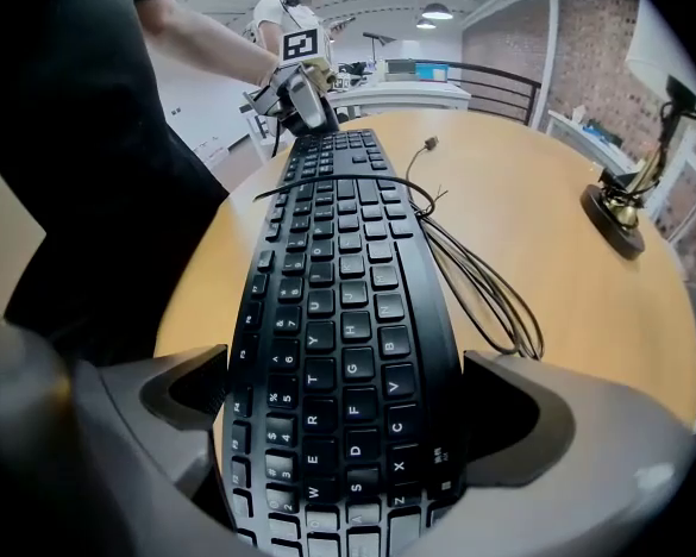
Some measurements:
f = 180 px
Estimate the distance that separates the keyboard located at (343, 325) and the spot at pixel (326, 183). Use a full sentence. The estimated distance from the spot at pixel (326, 183) to the keyboard located at (343, 325) is 122mm.
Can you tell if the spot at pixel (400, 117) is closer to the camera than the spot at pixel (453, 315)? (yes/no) no
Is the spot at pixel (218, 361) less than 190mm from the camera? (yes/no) yes
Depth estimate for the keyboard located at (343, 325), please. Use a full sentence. The keyboard located at (343, 325) appears at a camera distance of 102mm.
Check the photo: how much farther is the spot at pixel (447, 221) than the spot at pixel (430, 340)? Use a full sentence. Taking the spot at pixel (430, 340) as the reference, the spot at pixel (447, 221) is farther away by 56mm.
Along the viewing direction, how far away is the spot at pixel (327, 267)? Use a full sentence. From the viewpoint of this photo, the spot at pixel (327, 267) is 115mm away.
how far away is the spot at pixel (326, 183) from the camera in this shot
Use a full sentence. The camera is separated from the spot at pixel (326, 183) by 148mm.
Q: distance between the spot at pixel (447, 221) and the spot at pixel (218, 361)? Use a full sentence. The estimated distance from the spot at pixel (218, 361) to the spot at pixel (447, 221) is 208mm.
